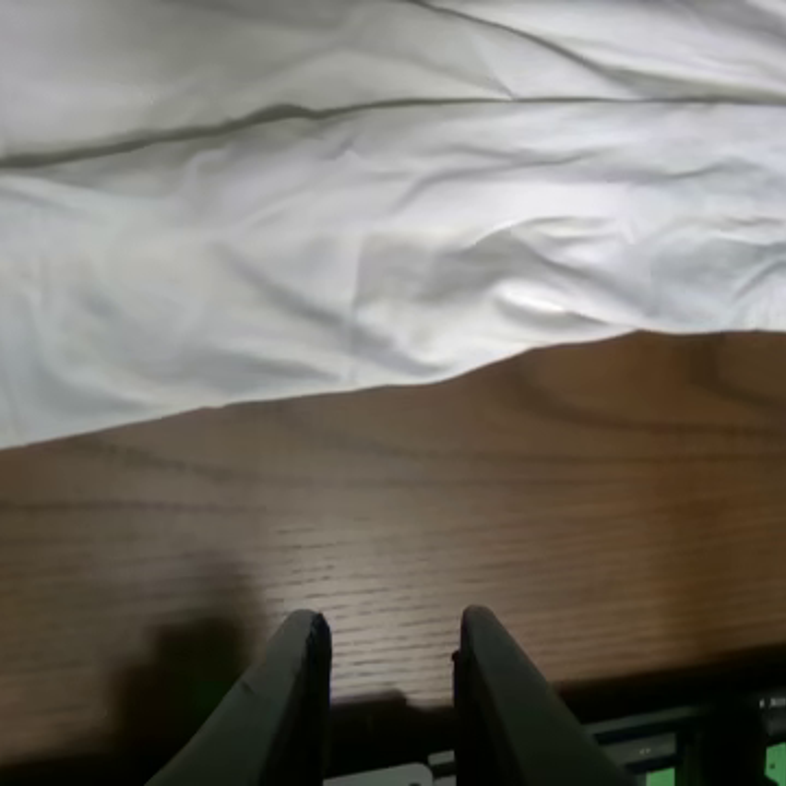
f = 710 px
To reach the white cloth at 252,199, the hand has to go left.
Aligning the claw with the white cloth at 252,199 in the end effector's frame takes 4.4 cm to the left and 2.3 cm up.
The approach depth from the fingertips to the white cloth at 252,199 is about 18.8 cm.
